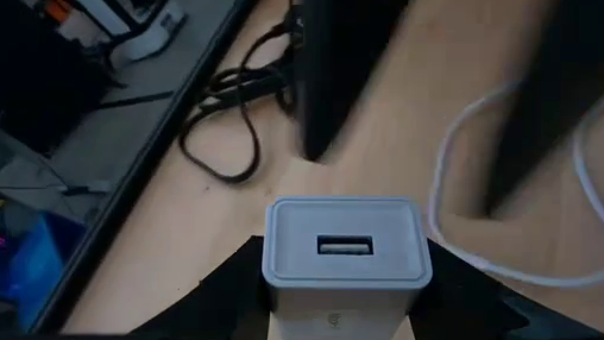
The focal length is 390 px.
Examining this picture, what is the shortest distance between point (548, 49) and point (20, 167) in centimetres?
284.3

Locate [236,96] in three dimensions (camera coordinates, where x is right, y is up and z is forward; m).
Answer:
(-0.059, 0.065, 0.346)

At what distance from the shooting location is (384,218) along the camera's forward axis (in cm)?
8.9

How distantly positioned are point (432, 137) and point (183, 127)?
256mm

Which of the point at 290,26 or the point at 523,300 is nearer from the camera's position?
the point at 523,300

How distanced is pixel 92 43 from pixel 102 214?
3458 millimetres

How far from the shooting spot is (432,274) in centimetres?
8.0

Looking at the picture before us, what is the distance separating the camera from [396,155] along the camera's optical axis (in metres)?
0.252

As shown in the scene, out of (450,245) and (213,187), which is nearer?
(450,245)

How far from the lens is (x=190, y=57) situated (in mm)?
2625

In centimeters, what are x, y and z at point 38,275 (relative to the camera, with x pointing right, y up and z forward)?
(-78.3, -31.3, 111.3)

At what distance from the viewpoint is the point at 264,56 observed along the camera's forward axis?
15.86 inches

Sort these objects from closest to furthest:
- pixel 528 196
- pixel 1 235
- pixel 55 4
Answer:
1. pixel 528 196
2. pixel 1 235
3. pixel 55 4

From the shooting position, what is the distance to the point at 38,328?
1.019 ft

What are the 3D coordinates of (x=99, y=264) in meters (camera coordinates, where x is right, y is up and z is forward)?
(-0.185, -0.086, 0.344)

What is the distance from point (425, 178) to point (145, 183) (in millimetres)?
273

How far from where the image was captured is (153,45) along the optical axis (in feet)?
9.861

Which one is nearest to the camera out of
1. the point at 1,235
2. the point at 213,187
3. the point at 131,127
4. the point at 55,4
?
the point at 213,187

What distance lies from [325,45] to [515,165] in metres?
0.057

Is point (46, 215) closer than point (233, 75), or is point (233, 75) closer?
point (233, 75)

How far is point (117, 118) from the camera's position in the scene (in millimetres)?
2691

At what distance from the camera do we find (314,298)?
0.083 m

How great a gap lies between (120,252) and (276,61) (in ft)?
0.727
